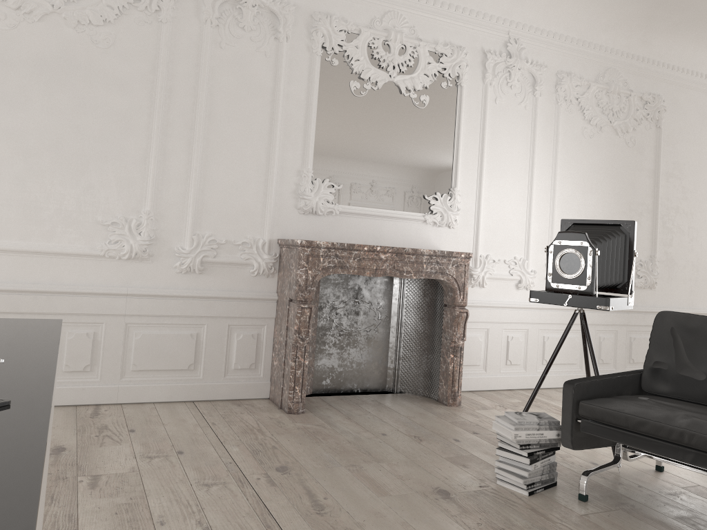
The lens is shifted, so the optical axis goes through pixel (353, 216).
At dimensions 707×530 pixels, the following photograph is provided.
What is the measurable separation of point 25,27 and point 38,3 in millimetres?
194

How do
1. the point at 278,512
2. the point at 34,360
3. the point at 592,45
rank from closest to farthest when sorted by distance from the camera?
the point at 34,360 < the point at 278,512 < the point at 592,45

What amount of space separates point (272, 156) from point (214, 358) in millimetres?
1599

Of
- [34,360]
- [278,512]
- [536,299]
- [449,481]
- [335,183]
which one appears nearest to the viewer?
[34,360]

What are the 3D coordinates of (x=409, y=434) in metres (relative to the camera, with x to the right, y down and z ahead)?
(0.37, 1.45, 4.05)

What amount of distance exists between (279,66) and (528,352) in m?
3.48

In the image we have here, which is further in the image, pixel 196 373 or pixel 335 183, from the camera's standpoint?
pixel 335 183

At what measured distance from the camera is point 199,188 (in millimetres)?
4549

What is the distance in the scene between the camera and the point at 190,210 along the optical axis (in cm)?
450

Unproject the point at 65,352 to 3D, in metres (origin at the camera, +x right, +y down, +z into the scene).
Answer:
(-1.96, 0.93, 4.14)

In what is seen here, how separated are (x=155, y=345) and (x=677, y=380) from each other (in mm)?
3377

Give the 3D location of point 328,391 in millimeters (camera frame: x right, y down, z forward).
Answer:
(-209, 1455, 5061)

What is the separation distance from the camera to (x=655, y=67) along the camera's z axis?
657 cm

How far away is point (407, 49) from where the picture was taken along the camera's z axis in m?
5.31

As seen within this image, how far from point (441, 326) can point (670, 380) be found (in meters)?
1.93

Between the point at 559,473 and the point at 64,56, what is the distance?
4.14 meters

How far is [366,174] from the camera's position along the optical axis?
514 centimetres

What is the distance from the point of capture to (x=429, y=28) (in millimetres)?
5421

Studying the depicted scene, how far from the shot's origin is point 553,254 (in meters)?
3.94

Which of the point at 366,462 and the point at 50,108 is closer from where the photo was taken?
the point at 366,462

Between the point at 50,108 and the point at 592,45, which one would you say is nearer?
the point at 50,108

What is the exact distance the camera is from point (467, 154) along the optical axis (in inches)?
219

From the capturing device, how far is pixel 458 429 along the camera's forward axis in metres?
4.25
